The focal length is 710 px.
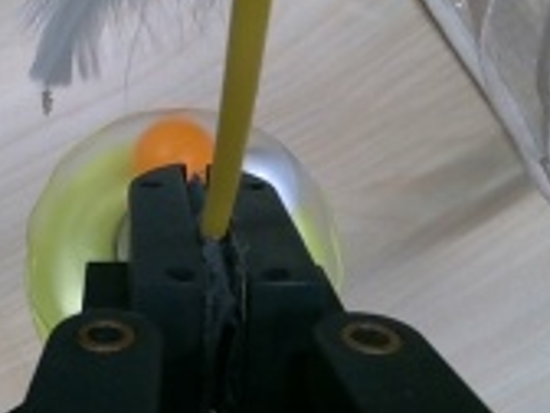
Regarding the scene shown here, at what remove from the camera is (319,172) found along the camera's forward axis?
1.263ft

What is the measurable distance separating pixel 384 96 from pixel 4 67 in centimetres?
20.6

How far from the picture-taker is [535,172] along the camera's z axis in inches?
15.56

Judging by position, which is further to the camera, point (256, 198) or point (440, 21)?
point (440, 21)

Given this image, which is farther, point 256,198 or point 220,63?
point 220,63

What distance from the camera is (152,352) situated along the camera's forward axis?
7.3cm

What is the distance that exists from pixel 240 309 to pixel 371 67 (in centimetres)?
31.9

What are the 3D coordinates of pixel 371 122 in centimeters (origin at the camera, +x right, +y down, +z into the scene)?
(4.9, -4.4, 39.0)

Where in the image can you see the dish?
(73, 240)

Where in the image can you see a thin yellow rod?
(250, 11)

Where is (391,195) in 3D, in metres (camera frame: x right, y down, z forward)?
(0.058, -0.006, 0.388)

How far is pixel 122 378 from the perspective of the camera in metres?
0.068

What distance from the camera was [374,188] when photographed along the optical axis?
388 mm

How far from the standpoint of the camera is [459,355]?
15.23 inches

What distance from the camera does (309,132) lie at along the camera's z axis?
38.6 cm

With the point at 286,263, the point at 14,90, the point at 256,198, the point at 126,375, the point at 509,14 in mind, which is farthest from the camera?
the point at 509,14

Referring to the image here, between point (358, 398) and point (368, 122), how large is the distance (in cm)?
32.9

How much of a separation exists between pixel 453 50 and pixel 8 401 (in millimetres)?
300

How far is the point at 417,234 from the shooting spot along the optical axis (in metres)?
0.389
